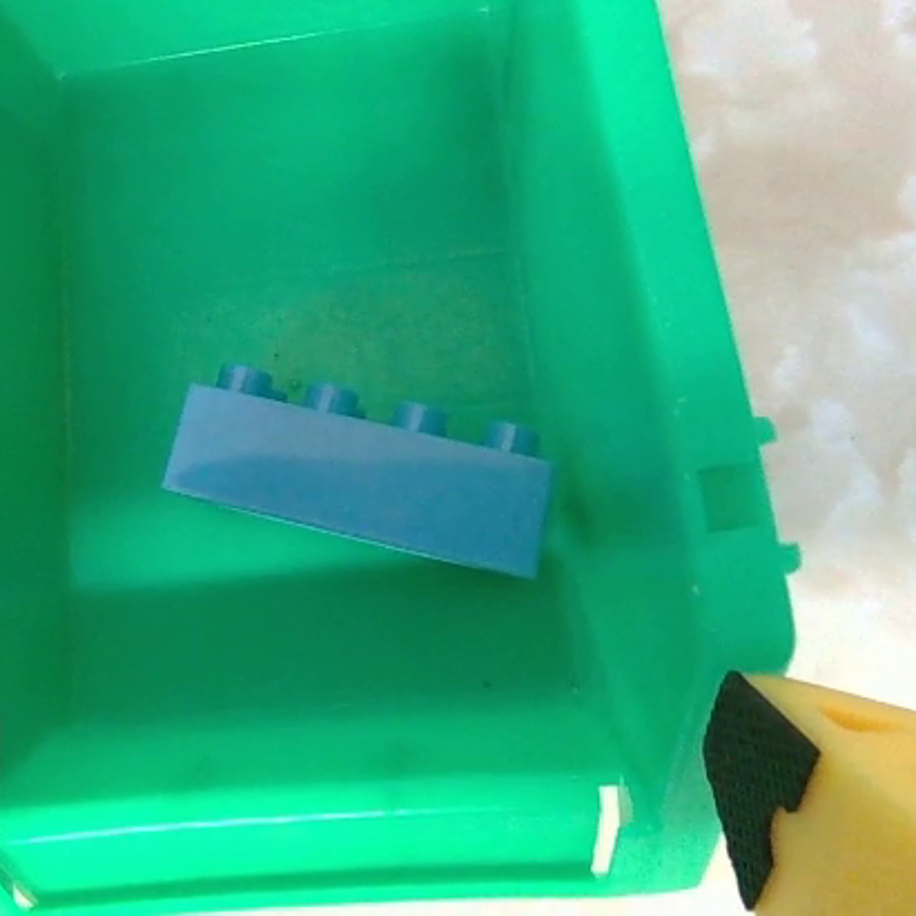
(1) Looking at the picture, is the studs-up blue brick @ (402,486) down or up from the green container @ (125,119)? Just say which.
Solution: down
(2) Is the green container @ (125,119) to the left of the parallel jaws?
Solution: yes
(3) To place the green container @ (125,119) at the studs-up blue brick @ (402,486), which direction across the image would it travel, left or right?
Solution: right
